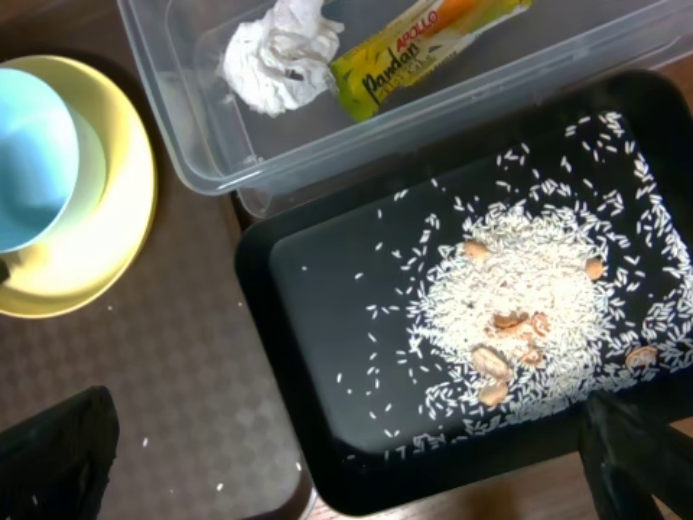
Comparing the black tray @ 316,318 and the brown tray @ 159,419, the object at the greater distance from the gripper's fingertips is the brown tray.
Horizontally, the crumpled napkin @ 277,58 falls on this side of the gripper in the photo: left
compared to the black tray @ 316,318, the yellow-green wrapper @ 426,52 is more to the right in this shot.
The vertical direction in the picture that takes the black tray @ 316,318 to the crumpled napkin @ 277,58 is up.
The vertical direction in the picture that takes the black tray @ 316,318 to the yellow-green wrapper @ 426,52 is up.
